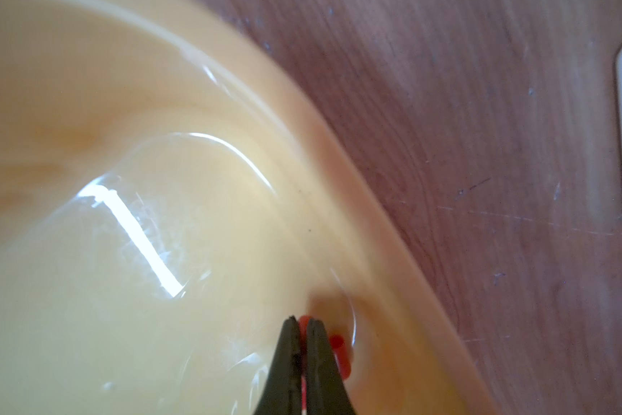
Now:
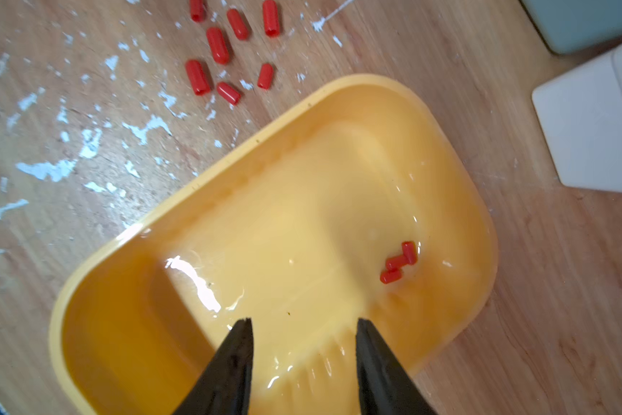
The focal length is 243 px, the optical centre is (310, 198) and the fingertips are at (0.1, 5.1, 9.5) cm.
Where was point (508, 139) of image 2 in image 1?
[553, 147]
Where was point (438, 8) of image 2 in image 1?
out of view
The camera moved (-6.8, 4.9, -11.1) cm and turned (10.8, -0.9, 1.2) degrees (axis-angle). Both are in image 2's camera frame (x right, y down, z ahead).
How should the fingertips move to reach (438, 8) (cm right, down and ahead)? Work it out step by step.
Same point in image 1: out of view, so can't triangulate
Depth ≈ 21.8 cm
Right of the camera ≈ 11.6 cm
Down from the camera ≈ -15.9 cm
Offset = (right, down, depth) − fingertips = (11.6, -15.9, 21.8) − (0.1, 5.1, 9.5) = (11.5, -21.0, 12.3) cm
Between the fingers? no
